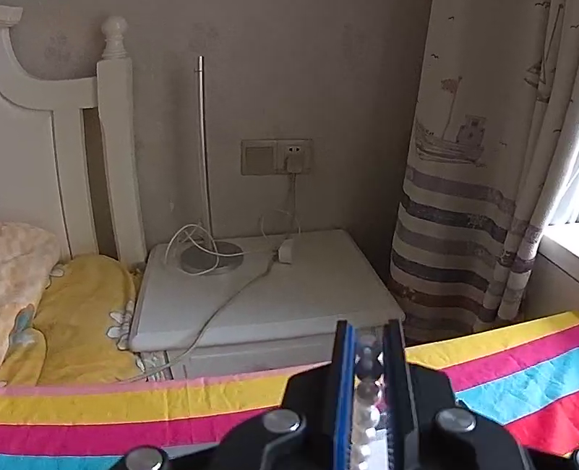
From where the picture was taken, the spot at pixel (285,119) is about 106.0 centimetres away.
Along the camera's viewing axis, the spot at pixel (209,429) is 41.1 centimetres out.
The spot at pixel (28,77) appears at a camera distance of 86.9 centimetres.
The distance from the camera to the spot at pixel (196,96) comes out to 100.3 centimetres.
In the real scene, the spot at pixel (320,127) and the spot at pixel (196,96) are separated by 31.6 centimetres, point to point.
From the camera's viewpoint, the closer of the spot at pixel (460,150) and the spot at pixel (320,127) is the spot at pixel (460,150).
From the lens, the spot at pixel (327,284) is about 93.8 centimetres away.
